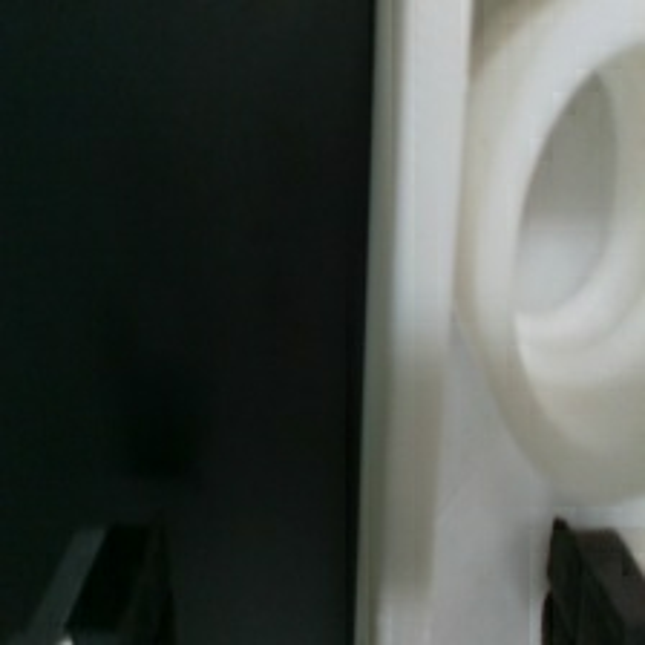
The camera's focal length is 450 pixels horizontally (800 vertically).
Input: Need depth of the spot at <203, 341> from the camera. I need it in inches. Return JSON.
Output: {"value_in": 3.3}
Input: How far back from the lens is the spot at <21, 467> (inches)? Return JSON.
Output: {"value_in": 3.5}
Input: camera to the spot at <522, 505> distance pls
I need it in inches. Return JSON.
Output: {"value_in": 3.4}
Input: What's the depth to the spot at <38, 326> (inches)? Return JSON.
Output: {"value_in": 3.3}
